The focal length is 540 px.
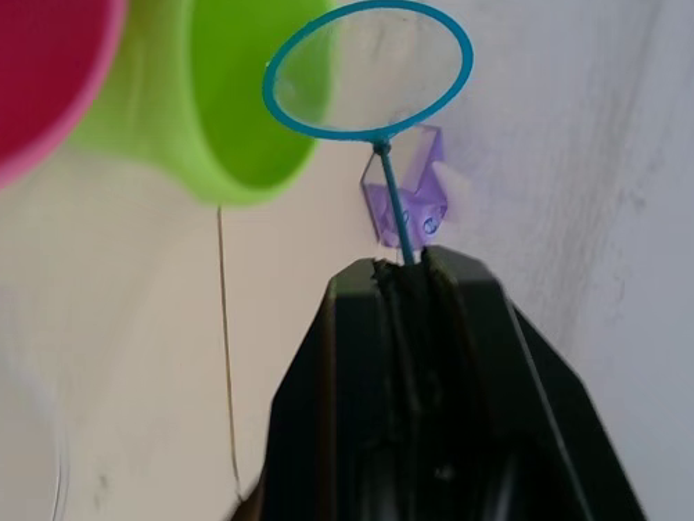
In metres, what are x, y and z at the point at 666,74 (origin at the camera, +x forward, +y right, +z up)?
(0.612, 0.372, 0.216)

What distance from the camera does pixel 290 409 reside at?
65 mm

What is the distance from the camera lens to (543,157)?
2.330ft

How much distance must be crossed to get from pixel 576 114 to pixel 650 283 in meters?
0.245

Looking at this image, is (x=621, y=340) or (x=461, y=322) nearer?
(x=461, y=322)

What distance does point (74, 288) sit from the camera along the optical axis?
26.2 centimetres

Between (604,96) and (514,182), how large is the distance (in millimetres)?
155

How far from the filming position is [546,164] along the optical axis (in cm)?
71.4

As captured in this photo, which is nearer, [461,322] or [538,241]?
[461,322]

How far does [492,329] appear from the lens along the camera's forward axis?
65mm

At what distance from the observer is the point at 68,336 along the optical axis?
265mm

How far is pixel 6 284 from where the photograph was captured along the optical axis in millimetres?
230

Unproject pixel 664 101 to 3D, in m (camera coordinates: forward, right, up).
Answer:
(0.624, 0.375, 0.188)

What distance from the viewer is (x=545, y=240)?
75.6 cm

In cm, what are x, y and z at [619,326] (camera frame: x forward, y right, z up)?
(74.2, 37.9, -9.1)

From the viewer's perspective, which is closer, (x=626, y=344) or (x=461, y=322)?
(x=461, y=322)

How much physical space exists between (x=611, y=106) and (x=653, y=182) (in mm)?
109

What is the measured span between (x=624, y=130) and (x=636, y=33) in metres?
0.112

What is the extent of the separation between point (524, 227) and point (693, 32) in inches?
12.00

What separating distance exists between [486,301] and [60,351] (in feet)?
0.824

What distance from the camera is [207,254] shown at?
358mm
